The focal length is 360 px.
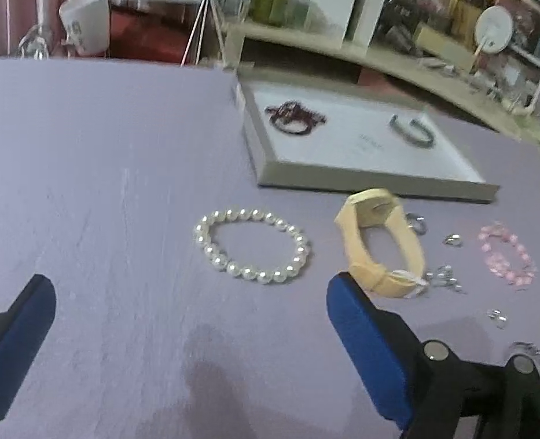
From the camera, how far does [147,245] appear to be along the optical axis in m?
0.212

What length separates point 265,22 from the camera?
28.13 inches

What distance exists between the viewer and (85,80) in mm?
345

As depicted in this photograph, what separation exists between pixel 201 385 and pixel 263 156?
172 millimetres

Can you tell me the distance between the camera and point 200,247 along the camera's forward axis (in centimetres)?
22.3

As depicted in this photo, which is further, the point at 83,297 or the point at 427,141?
the point at 427,141

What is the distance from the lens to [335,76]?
829 mm

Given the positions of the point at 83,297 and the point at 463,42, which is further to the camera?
the point at 463,42

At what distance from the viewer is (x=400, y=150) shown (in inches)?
15.61

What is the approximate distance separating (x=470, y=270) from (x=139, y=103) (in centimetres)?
35.5

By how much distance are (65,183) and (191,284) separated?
0.123 meters

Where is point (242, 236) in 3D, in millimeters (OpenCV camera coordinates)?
(-18, 11, 239)

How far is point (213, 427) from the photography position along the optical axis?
0.147 metres

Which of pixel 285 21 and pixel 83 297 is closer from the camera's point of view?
pixel 83 297

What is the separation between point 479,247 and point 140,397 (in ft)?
1.024

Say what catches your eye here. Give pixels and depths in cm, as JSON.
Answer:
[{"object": "counter", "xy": [79, 182], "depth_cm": 23.2}]

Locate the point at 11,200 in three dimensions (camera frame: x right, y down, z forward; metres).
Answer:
(-0.179, -0.010, 0.201)

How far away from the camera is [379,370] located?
8.3 centimetres
